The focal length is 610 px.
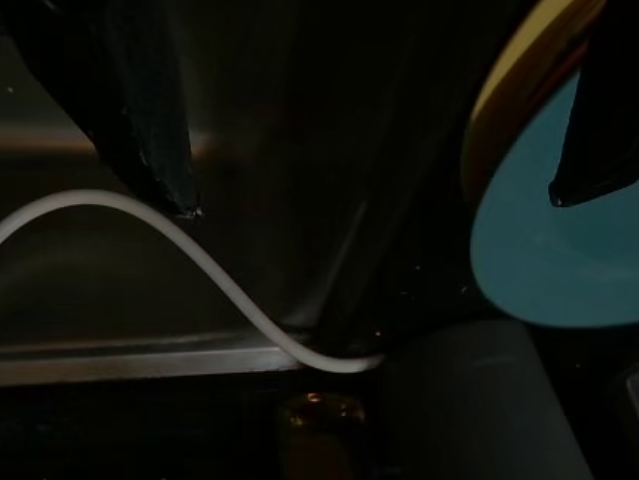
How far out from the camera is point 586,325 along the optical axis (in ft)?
1.034

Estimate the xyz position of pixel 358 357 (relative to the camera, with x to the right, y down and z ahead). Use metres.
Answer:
(0.025, 0.076, 0.395)

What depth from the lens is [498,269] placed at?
0.280m

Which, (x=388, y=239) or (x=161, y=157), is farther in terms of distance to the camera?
(x=388, y=239)

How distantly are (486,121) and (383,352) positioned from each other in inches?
7.84

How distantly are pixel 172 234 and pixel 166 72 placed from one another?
243mm

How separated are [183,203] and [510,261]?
0.202 metres

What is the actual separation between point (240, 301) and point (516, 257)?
0.152 meters

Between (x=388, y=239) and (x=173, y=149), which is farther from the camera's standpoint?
(x=388, y=239)

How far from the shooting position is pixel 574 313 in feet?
1.003

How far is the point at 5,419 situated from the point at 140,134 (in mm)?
333

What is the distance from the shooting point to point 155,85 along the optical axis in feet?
0.283

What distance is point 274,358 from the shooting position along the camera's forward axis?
0.410 m

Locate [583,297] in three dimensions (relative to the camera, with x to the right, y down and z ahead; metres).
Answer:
(0.130, 0.028, 0.298)

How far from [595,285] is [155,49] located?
0.264 m

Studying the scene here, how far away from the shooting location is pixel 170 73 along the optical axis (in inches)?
3.74

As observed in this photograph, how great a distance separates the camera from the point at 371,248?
0.326 meters

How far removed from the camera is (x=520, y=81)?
0.663 feet

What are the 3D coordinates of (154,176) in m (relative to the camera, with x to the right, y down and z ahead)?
(-0.025, -0.010, 0.095)

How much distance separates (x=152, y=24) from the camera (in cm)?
8.4
